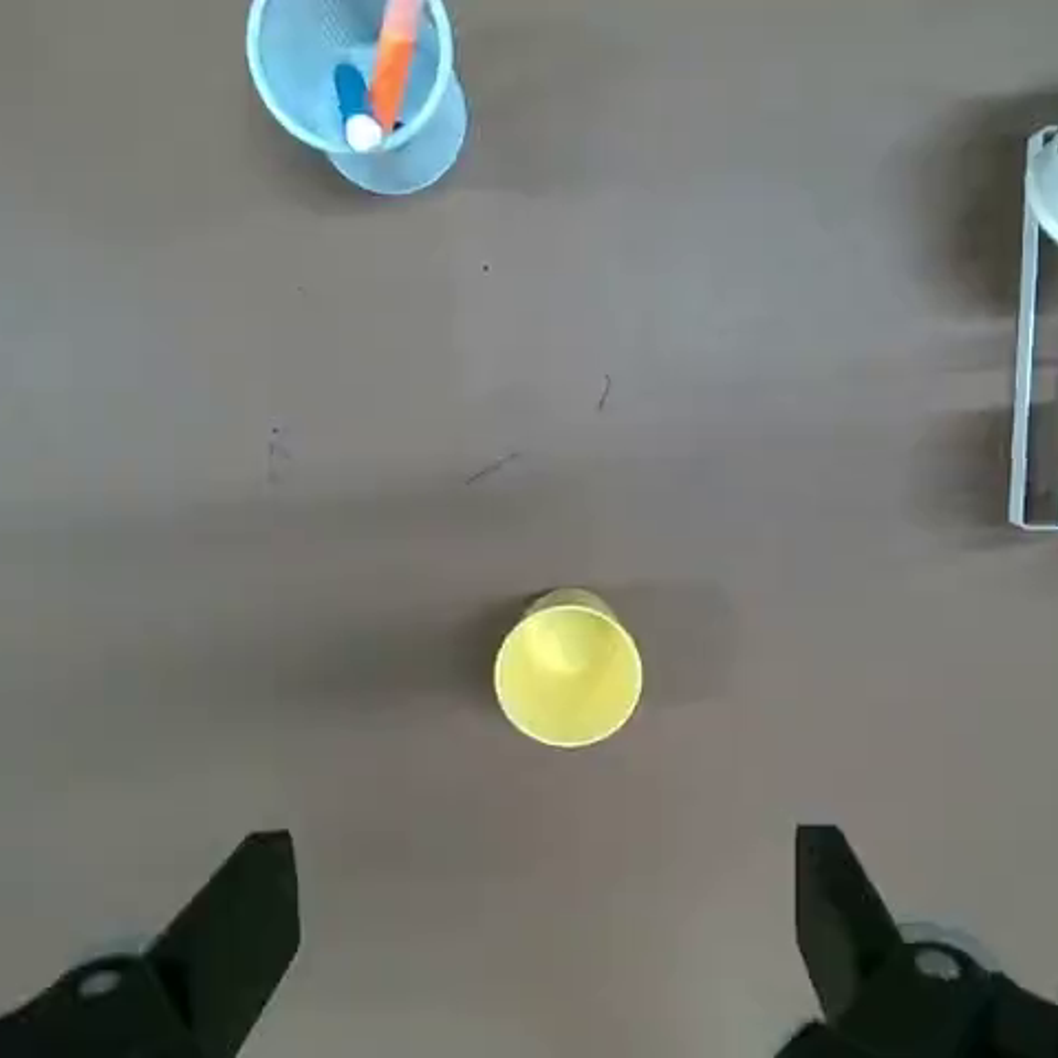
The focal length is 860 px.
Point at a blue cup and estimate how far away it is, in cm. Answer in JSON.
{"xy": [300, 42], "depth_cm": 40.2}
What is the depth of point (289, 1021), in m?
0.566
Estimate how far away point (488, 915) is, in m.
0.554
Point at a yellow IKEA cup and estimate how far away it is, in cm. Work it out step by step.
Location: (569, 662)
Opposite edges: (515, 726), (618, 623)
Apparent span = √((618 - 515)² + (726 - 623)²) = 146 px
True span ≈ 7.7 cm
Depth = focal length × true span / apparent span = 860 × 7.7 / 146 = 45.4 cm
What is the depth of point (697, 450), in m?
0.503
